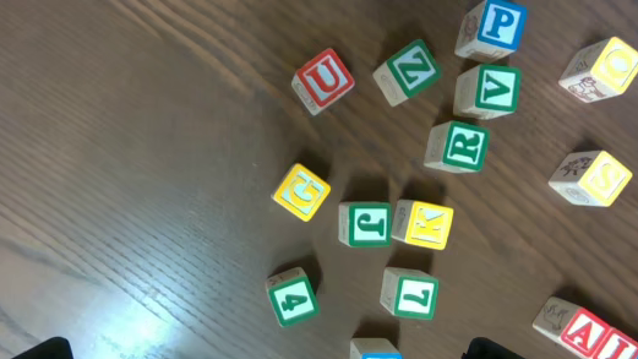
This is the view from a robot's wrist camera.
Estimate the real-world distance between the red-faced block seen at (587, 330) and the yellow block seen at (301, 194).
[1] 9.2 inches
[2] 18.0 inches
[1] 9.2 inches
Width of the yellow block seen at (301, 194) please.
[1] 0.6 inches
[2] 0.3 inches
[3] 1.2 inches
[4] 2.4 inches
[3] 1.2 inches
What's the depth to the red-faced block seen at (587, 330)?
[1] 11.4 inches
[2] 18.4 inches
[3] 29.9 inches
[1] 11.4 inches
